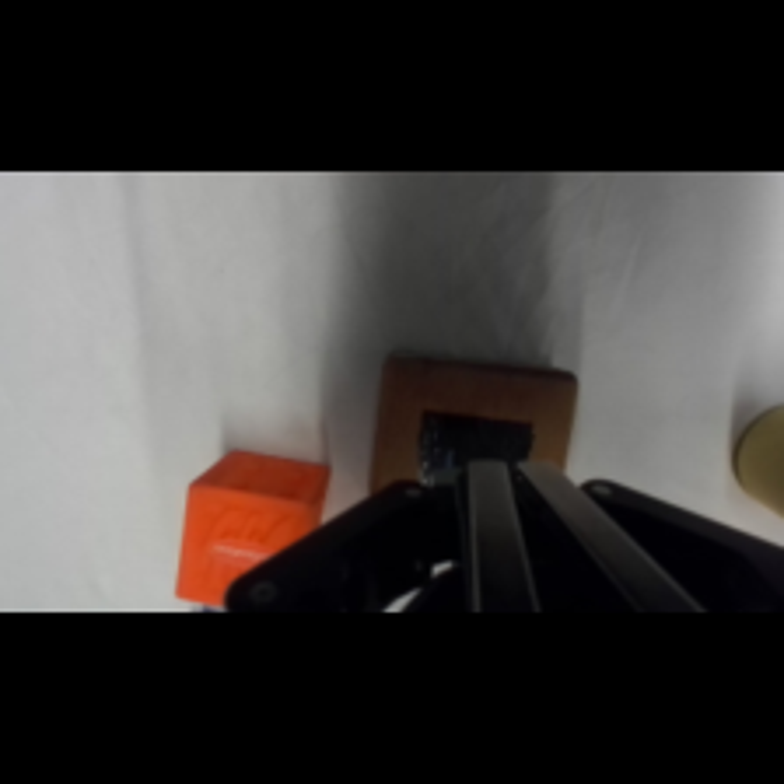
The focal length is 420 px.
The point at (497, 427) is 37 mm above the tabletop.
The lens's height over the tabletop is 228 mm.
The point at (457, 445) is 37 mm above the tabletop.
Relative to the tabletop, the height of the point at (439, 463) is 36 mm.
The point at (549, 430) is 38 mm above the tabletop.
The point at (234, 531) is 50 mm above the tabletop.
